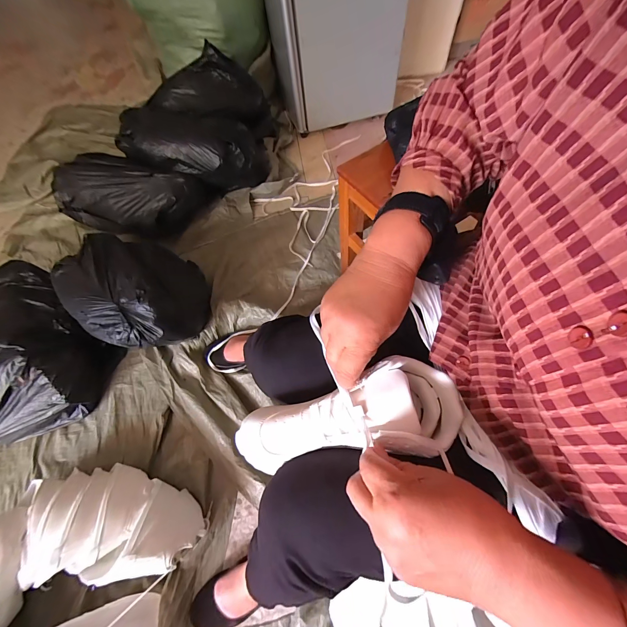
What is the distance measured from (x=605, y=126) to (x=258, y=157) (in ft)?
3.454

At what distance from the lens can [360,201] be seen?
0.543m

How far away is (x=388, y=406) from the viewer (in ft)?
0.978

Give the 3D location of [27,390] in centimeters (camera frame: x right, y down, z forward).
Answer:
(-70.4, 18.9, 73.5)

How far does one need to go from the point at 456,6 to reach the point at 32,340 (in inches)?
81.11

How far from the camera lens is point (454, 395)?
30.5 centimetres

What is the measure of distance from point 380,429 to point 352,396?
0.136 feet

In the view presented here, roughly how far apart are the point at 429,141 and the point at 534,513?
35.6 cm

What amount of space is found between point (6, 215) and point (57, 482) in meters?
1.178

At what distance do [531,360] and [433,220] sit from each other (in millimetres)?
152

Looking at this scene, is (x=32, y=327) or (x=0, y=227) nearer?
(x=32, y=327)

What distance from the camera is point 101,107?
1.593 meters

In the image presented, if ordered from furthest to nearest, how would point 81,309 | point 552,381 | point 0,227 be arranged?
point 0,227 > point 81,309 > point 552,381

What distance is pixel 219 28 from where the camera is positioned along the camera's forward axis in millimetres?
1168

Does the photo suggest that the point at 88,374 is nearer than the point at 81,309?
No

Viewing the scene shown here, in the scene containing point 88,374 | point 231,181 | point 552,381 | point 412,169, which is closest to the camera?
point 552,381

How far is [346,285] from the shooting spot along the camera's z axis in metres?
0.280

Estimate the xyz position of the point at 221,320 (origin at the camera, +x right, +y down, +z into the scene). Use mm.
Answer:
(-267, 21, 859)

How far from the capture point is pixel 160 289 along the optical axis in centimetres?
71.6

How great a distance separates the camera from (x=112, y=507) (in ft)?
1.997

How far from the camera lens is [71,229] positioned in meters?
1.149

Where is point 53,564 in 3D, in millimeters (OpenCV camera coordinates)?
(-484, 467, 559)

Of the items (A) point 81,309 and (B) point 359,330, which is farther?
(A) point 81,309
